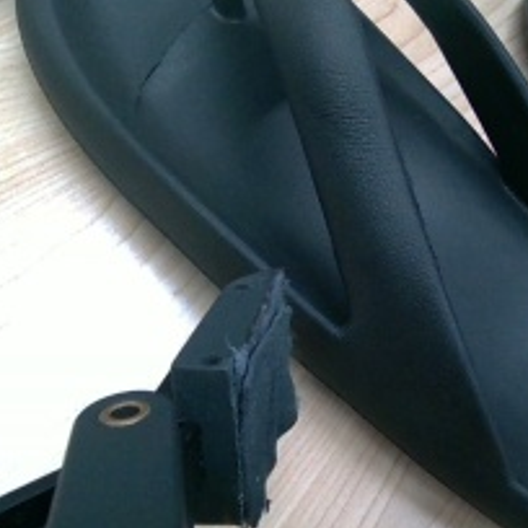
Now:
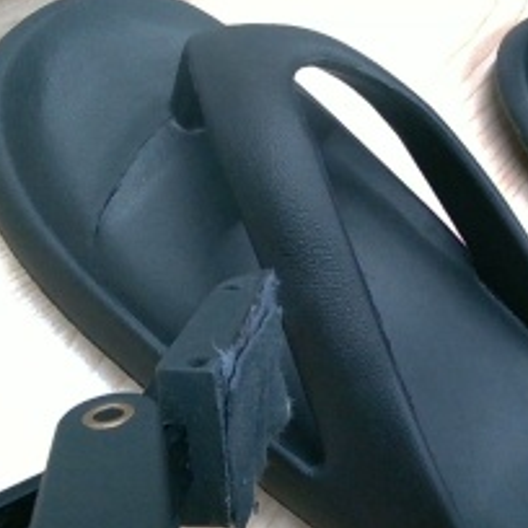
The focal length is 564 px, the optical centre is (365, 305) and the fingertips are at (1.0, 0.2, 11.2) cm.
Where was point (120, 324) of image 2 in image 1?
[158, 180]
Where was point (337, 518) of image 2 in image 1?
[361, 381]
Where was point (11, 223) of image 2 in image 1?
[57, 85]
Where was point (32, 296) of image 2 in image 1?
[73, 161]
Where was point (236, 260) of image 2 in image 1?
[271, 143]
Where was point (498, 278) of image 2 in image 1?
[523, 182]
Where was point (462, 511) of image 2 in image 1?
[484, 385]
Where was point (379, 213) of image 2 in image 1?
[407, 112]
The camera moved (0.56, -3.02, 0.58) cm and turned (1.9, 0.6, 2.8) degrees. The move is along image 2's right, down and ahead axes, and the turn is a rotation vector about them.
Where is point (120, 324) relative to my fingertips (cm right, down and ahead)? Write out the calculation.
In image 1: (158, 180)
Lens distortion: small
With the camera's turn undone = (158, 180) rotated by (-1.9, -0.6, -2.8) degrees = (147, 209)
Shift in y = 209 − 324 = -115 px
Pixels from centre = 209 − 305 = -96 px
Depth = (focal length × move down − pixels from centre × move ahead) / shift = (564 × (-3.02) − (-96) × 0.58) / (-115) = (-1703.28 − (-55.68)) / (-115) = -1647.6 / (-115) = 14.3 cm
Right of the camera = (x − centre x) × depth / focal length = (120 − 365) × 14.3 / 564 = -6.2 cm
Down from the camera = (y − centre y) × depth / focal length = (324 − 305) × 14.3 / 564 = 0.5 cm
From the fingertips = (right, down, depth) − fingertips = (-6.2, 0.5, 14.3) − (1.0, 0.2, 11.2) = (-7.2, 0.3, 3.1) cm
Would the fingertips close on that exact spot? no
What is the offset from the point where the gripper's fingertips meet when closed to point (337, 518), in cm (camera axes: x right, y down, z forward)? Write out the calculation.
In image 1: (361, 381)
Lens distortion: small
With the camera's turn undone = (361, 381) rotated by (-1.9, -0.6, -2.8) degrees = (359, 400)
Shift in y = 400 − 518 = -118 px
Pixels from centre = 400 − 305 = 95 px
Depth = (focal length × move down − pixels from centre × move ahead) / shift = (564 × (-3.02) − 95 × 0.58) / (-118) = (-1703.28 − 55.1) / (-118) = -1758.38 / (-118) = 14.9 cm
Right of the camera = (x − centre x) × depth / focal length = (337 − 365) × 14.9 / 564 = -0.7 cm
Down from the camera = (y − centre y) × depth / focal length = (518 − 305) × 14.9 / 564 = 5.6 cm
From the fingertips = (right, down, depth) − fingertips = (-0.7, 5.6, 14.9) − (1.0, 0.2, 11.2) = (-1.7, 5.4, 3.7) cm
Would the fingertips close on that exact spot? no
